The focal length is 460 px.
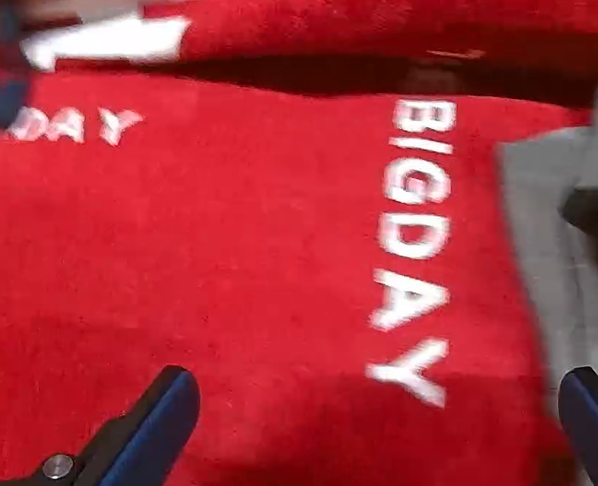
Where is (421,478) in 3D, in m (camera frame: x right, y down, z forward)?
(0.059, 0.123, 0.209)

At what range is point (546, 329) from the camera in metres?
0.220

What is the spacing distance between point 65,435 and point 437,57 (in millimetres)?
341

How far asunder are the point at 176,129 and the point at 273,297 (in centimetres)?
14.8

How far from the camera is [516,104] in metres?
0.297

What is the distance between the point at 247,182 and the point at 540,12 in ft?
0.716

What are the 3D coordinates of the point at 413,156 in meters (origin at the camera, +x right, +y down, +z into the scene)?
(0.076, -0.059, 0.298)

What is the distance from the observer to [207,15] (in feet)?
0.991

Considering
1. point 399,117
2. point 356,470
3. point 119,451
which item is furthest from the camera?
point 399,117

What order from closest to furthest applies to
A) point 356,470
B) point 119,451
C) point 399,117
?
1. point 119,451
2. point 356,470
3. point 399,117

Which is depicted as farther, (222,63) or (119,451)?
(222,63)

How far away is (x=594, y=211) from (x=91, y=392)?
1.007 feet

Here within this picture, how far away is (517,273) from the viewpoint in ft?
0.801

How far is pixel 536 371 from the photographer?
21.9cm

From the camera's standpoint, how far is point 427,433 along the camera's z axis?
0.219m

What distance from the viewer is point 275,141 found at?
1.039 feet

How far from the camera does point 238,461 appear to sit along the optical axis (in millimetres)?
225

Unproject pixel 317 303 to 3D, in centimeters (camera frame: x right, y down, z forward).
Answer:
(1.0, 3.5, 26.3)

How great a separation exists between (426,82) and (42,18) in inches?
13.93

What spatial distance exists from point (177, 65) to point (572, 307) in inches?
12.97

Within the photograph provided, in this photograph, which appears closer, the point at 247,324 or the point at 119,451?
the point at 119,451

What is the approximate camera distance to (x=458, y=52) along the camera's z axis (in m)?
0.280
